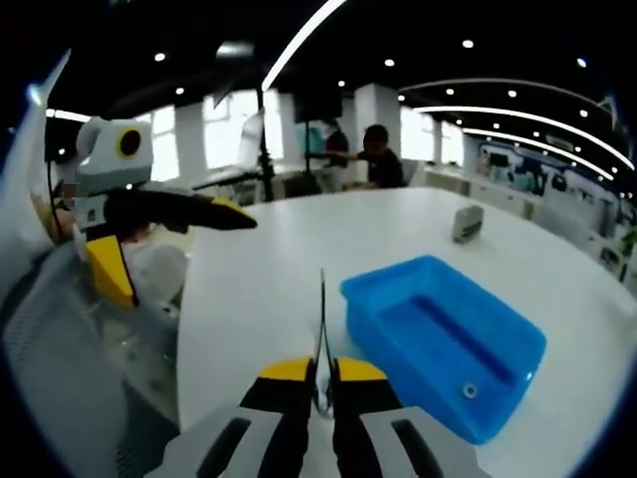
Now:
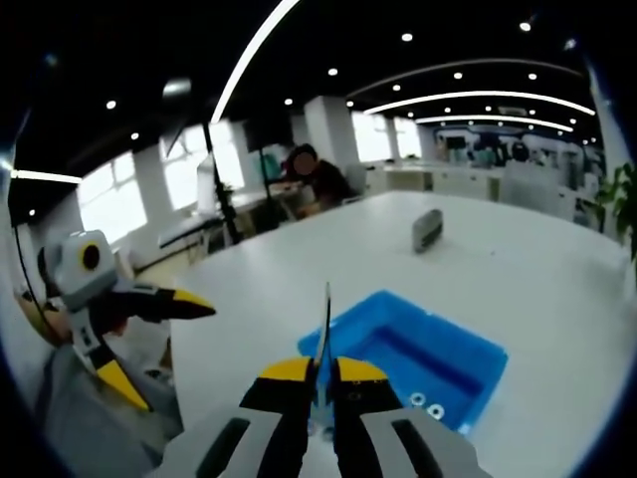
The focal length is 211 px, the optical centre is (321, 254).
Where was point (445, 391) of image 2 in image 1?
[479, 372]
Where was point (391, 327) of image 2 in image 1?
[431, 297]
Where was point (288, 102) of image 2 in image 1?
[341, 83]
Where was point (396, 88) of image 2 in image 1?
[450, 92]
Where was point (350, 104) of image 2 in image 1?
[402, 98]
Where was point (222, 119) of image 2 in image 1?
[271, 88]
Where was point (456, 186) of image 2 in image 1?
[492, 201]
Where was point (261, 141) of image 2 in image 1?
[308, 115]
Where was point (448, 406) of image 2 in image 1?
[481, 388]
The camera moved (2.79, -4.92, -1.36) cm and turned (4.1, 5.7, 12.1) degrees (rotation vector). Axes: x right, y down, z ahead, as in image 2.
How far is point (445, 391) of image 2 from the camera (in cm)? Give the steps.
Match in image 1: (479, 372)
Lens distortion: too large to triangulate
Depth by eye: about 14.7 cm
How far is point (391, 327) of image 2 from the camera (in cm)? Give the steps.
Match in image 1: (431, 297)
Lens distortion: too large to triangulate
Depth by eye: about 23.9 cm
